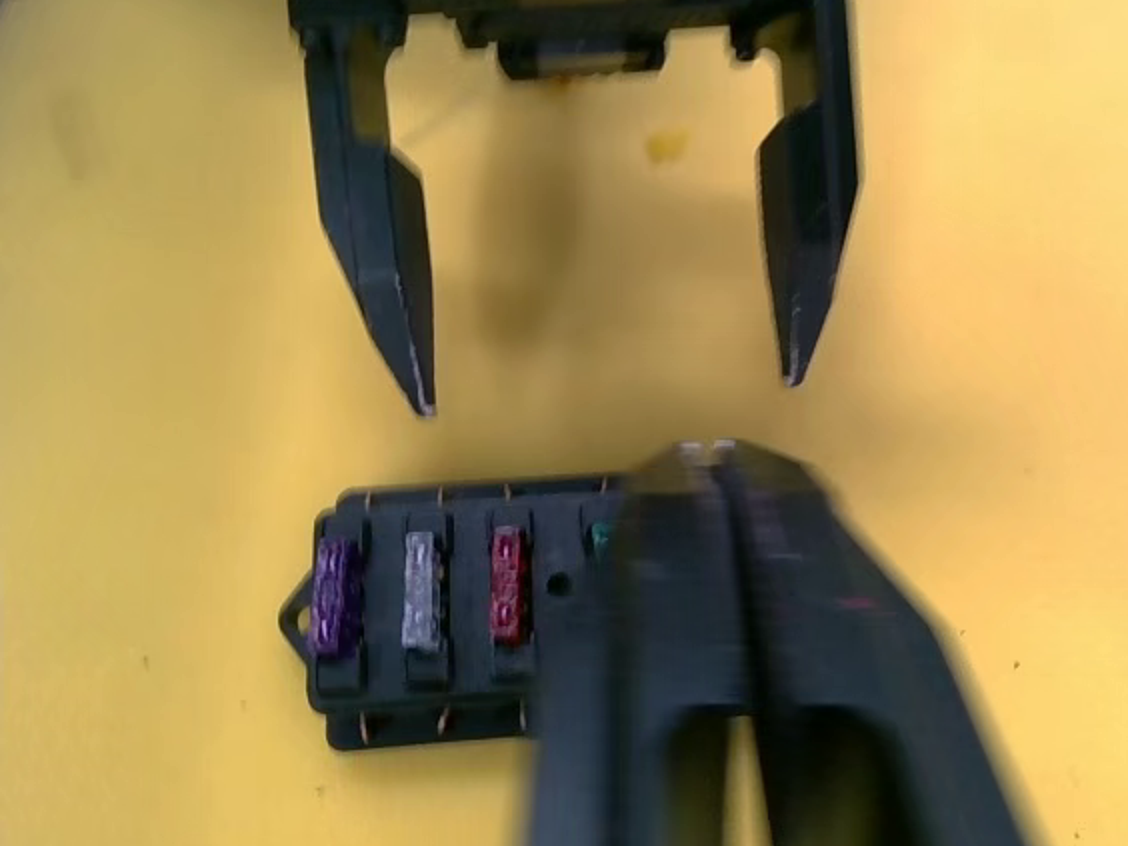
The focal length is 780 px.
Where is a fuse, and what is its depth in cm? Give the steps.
Position in the image: (509, 569)
Opposite edges: (510, 527), (510, 645)
Size in the image = 645 - 527 = 118 px
Physical size ≈ 2.0 cm
Distance from the camera = focal length · physical size / size in the image = 780 · 2.0 / 118 = 13.2 cm
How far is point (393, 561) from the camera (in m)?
0.141
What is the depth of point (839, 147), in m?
0.147
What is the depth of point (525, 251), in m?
0.191
